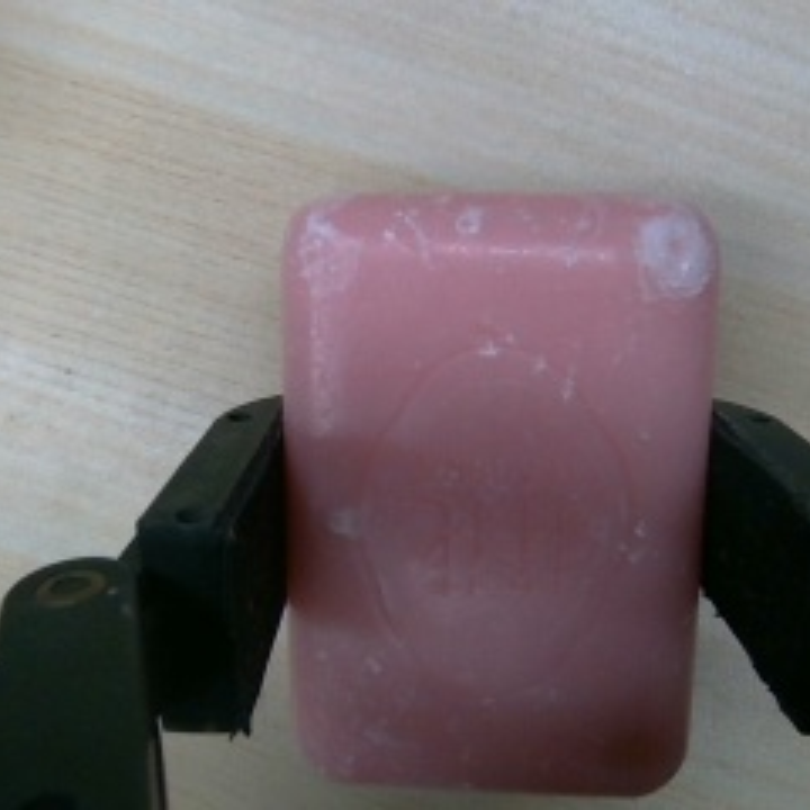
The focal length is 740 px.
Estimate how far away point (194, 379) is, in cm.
12.1
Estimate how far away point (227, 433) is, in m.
0.09
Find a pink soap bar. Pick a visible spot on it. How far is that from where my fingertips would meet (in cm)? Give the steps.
Where the fingertips would meet: pixel (485, 447), depth: about 11.2 cm
Pink soap bar: pixel (501, 315), depth: about 7.6 cm
Forward = object depth - fingertip depth = 7.6 - 11.2 = -3.6 cm
Right of the fingertips: about -0.1 cm
Down from the fingertips: about -1.6 cm
Distance = sqrt(forward^2 + right^2 + down^2) = sqrt((-3.6)^2 + (-0.1)^2 + (-1.6)^2) = 3.9 cm
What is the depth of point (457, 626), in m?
0.08
